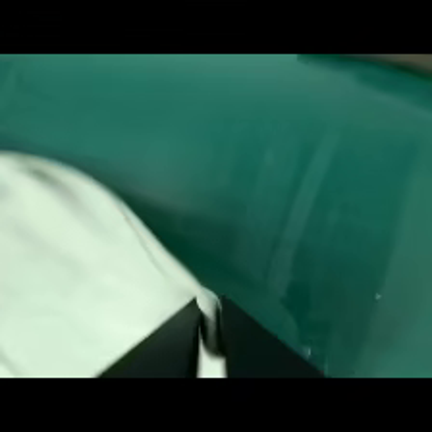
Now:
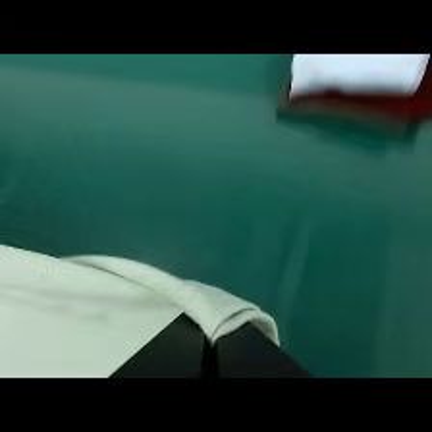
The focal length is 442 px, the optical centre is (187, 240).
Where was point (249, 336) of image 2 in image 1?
on the gripper
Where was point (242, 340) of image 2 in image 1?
on the gripper
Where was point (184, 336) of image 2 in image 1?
on the gripper
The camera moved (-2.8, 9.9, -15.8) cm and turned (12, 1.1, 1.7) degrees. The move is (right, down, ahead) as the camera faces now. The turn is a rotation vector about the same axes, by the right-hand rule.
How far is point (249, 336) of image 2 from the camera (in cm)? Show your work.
In image 1: it moves with the camera, so can't triangulate
Depth by eye ~ 12.7 cm
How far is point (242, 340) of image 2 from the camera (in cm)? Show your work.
In image 1: it moves with the camera, so can't triangulate
Depth by eye ~ 12.4 cm
